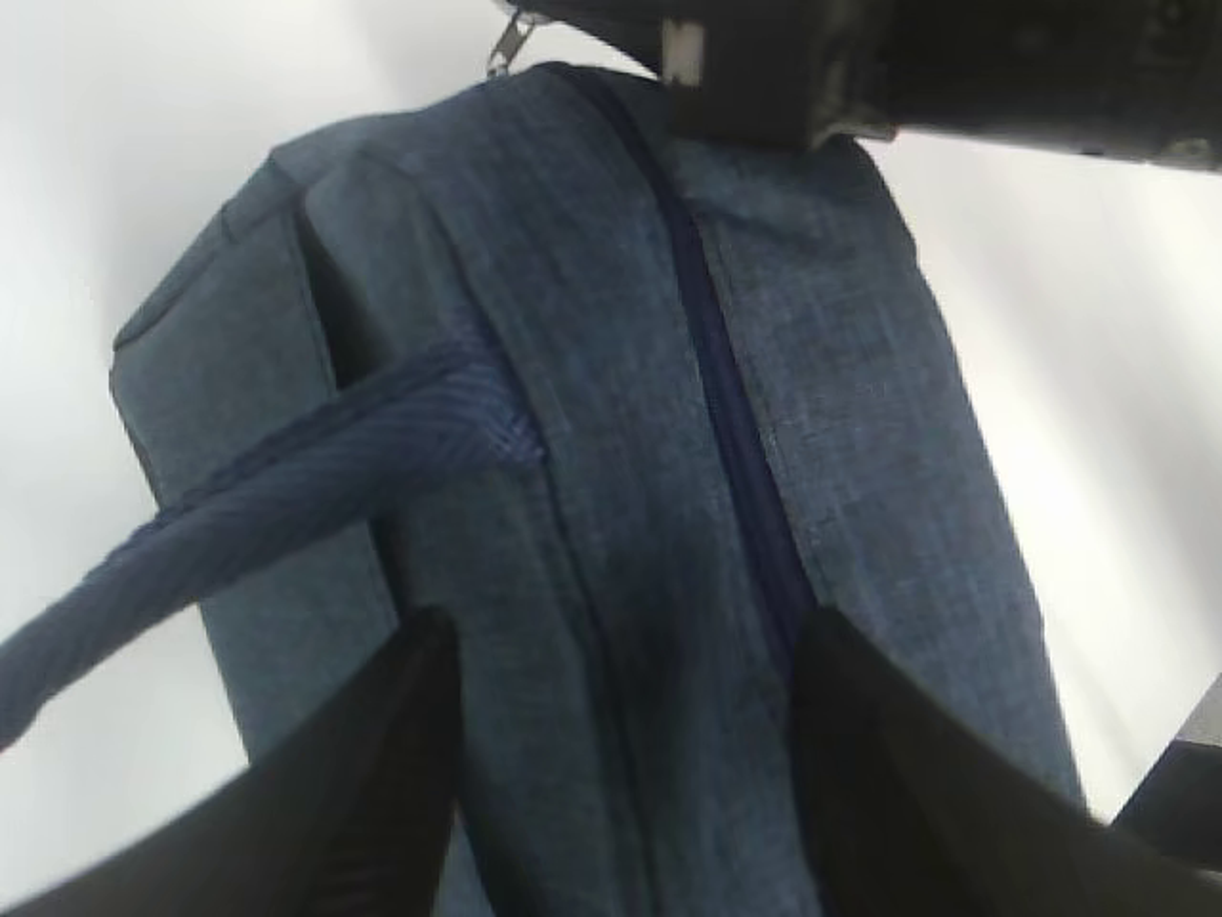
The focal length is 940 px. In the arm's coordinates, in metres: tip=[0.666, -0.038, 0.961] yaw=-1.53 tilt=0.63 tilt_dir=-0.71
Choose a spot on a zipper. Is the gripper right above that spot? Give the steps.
Zipper: pixel (787, 597)
Going straight down, the gripper lands at: (631, 674)
Gap right in the picture ≈ 0.016 m
Gap up in the picture ≈ 0.010 m
Picture right, in the arm's axes = (cos(yaw), sin(yaw)) = (cos(-1.53), sin(-1.53)) = (0.041, -0.999)
Picture up, in the arm's axes = (-sin(yaw), cos(yaw)) = (0.999, 0.041)
Move = gap right · picture right + gap up · picture up = 0.016 · (0.041, -0.999) + 0.010 · (0.999, 0.041) = (0.011, -0.016) m
Goal = tip + move = (0.666, -0.038) + (0.011, -0.016) = (0.677, -0.054) m
Length of the move = √(0.011² + (-0.016)²) = 0.019 m
Lined up (within 0.02 m)? 0.019 < 0.02, so yes
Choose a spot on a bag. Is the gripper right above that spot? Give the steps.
Bag: pixel (625, 377)
Going straight down, the gripper lands at: (631, 674)
Gap right in the picture ≈ -0.004 m
Gap up in the picture ≈ 0.037 m
Picture right, in the arm's axes = (cos(yaw), sin(yaw)) = (cos(-1.53), sin(-1.53)) = (0.041, -0.999)
Picture up, in the arm's axes = (-sin(yaw), cos(yaw)) = (0.999, 0.041)
Move = gap right · picture right + gap up · picture up = -0.004 · (0.041, -0.999) + 0.037 · (0.999, 0.041) = (0.037, 0.006) m
Goal = tip + move = (0.666, -0.038) + (0.037, 0.006) = (0.703, -0.032) m
Length of the move = √(0.037² + 0.006²) = 0.037 m
Lined up (within 0.02 m)? 0.037 ≥ 0.02, so no
